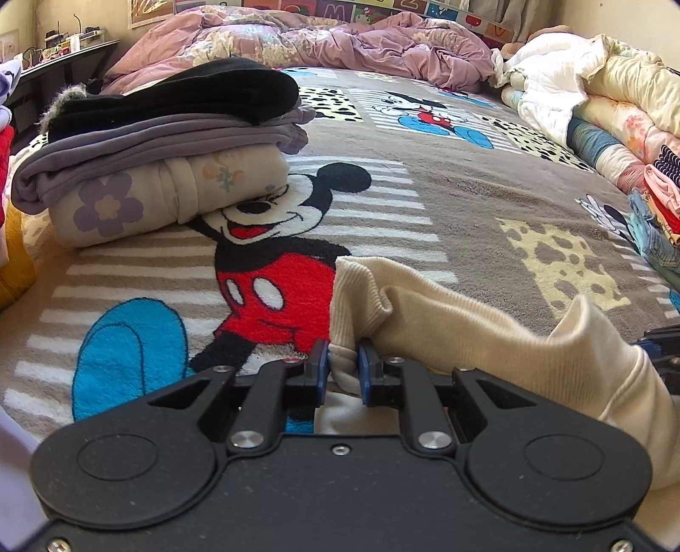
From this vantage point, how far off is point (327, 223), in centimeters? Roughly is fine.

I'd estimate 25 centimeters.

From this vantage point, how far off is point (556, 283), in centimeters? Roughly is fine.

I'd estimate 24 centimeters.

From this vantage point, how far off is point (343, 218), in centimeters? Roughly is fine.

I'd estimate 26 centimeters.

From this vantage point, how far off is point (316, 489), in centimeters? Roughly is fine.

I'd estimate 5 centimeters.

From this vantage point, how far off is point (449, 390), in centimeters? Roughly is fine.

I'd estimate 8 centimeters.

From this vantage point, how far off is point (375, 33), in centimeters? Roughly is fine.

I'd estimate 104 centimeters.

